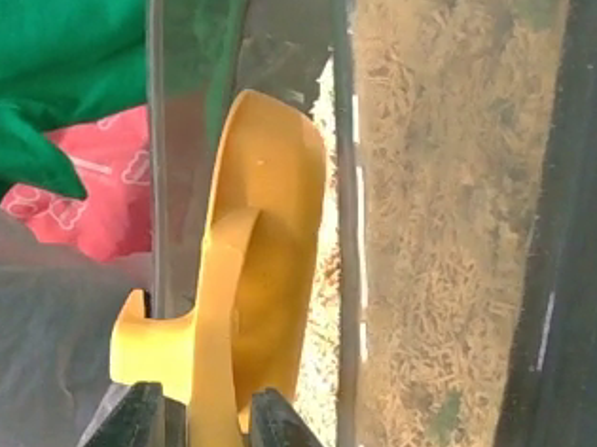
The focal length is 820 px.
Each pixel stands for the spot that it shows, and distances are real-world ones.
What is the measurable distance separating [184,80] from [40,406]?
0.607 feet

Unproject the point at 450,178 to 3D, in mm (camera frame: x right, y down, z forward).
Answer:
(51, -15, 292)

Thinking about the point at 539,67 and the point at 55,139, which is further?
the point at 55,139

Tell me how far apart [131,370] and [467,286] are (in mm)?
130

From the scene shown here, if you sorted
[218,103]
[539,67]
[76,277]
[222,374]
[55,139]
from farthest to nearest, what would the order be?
[55,139] → [76,277] → [218,103] → [539,67] → [222,374]

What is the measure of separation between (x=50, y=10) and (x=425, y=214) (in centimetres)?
32.1

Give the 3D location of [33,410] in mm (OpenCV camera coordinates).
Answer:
(-139, 97, 411)

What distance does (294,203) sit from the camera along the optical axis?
0.702 feet

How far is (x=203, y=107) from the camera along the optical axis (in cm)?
38.3

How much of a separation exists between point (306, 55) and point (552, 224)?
0.255 meters

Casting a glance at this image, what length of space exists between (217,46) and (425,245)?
145 mm

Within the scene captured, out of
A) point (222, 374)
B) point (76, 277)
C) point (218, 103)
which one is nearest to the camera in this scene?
point (222, 374)

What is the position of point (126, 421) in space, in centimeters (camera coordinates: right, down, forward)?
(-2.5, 2.9, 11.5)

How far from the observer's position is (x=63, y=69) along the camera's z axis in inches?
21.66

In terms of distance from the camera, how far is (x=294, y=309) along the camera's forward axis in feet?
0.688

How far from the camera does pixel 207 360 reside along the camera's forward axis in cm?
15.8

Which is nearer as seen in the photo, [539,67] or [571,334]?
[571,334]

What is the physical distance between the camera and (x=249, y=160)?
213mm

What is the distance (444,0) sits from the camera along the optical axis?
0.310 meters

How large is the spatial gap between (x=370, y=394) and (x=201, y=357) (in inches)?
1.54

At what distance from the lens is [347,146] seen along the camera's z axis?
0.173 m

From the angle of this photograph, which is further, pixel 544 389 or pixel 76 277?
pixel 76 277

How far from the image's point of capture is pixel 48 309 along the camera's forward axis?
17.70 inches
